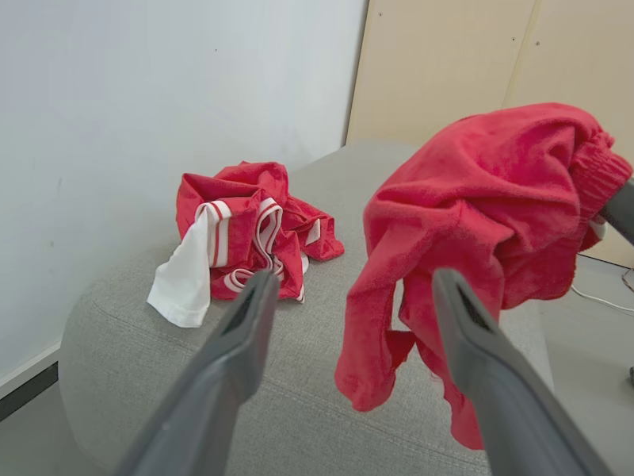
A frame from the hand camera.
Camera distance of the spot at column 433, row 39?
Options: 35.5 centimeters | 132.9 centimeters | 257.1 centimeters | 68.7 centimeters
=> 132.9 centimeters
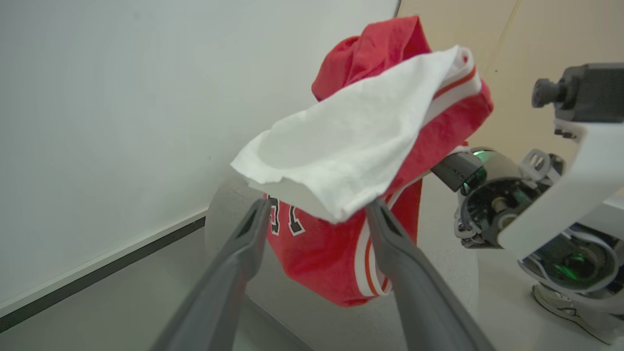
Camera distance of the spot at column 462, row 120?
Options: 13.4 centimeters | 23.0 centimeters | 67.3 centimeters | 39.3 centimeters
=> 13.4 centimeters
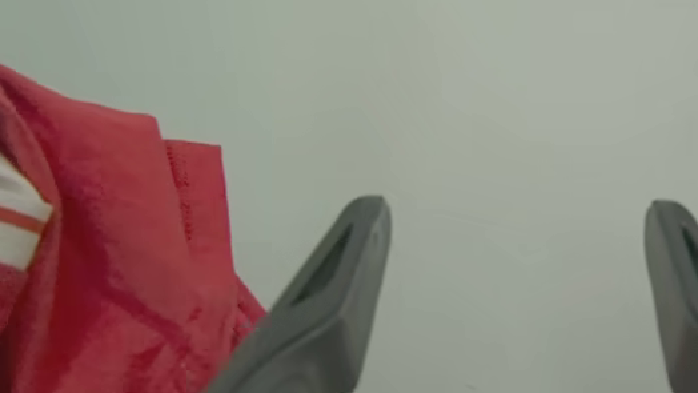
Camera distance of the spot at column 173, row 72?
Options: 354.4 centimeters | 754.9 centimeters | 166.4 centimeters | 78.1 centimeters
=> 78.1 centimeters
